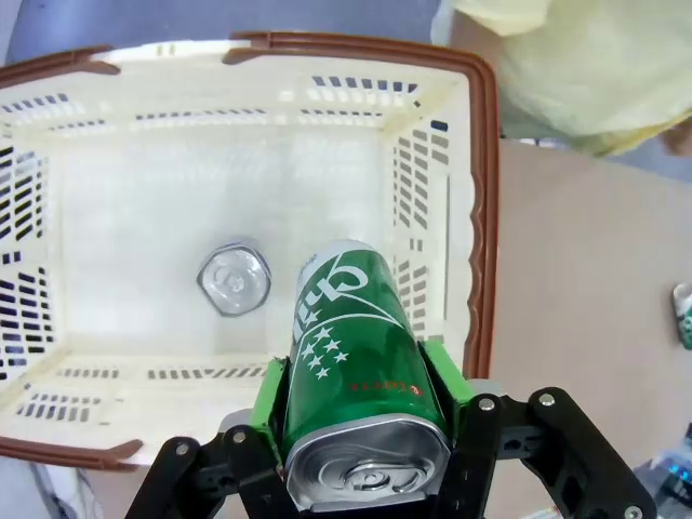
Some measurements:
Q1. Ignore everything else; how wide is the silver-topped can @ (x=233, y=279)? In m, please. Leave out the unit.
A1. 0.070

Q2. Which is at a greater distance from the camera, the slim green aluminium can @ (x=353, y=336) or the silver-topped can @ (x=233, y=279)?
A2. silver-topped can

